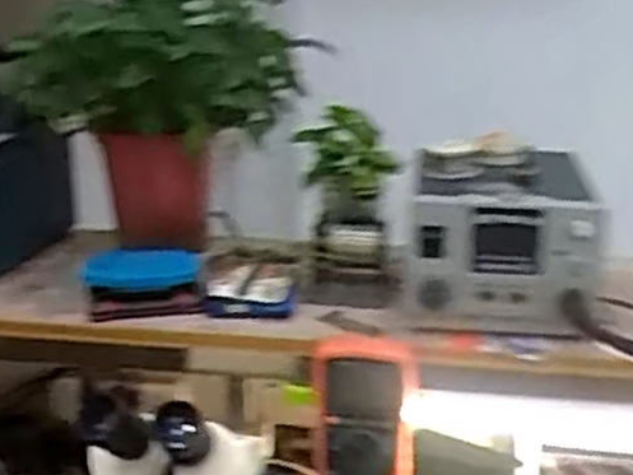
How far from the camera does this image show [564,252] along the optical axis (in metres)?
0.885

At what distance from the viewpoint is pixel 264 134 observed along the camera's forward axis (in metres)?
1.211

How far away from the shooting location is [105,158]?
3.656 ft

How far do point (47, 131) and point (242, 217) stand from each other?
1.013 feet

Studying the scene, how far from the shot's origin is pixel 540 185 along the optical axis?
1.024 metres

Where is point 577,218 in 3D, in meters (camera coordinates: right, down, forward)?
(0.245, -0.018, 0.880)

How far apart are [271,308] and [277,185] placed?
0.884ft

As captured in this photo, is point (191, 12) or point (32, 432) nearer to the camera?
point (191, 12)

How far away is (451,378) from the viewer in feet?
3.080

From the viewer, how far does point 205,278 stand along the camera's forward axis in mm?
1017

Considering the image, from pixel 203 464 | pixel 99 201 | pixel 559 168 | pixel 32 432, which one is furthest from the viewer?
pixel 32 432

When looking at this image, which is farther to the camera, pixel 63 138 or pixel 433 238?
pixel 63 138

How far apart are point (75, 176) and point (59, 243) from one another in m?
0.128

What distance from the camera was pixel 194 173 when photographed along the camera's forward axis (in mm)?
1117

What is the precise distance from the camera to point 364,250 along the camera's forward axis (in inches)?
41.45

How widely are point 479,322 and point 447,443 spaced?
0.216 m

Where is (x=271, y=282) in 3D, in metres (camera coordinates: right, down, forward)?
(-0.048, 0.048, 1.028)

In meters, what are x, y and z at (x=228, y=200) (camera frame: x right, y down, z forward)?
(-0.120, -0.051, 1.300)

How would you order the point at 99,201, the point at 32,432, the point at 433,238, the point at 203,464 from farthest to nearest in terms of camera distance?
the point at 32,432 → the point at 99,201 → the point at 433,238 → the point at 203,464

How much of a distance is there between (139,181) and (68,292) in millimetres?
161

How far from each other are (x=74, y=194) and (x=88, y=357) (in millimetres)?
263

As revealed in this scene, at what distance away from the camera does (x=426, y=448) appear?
1086 millimetres
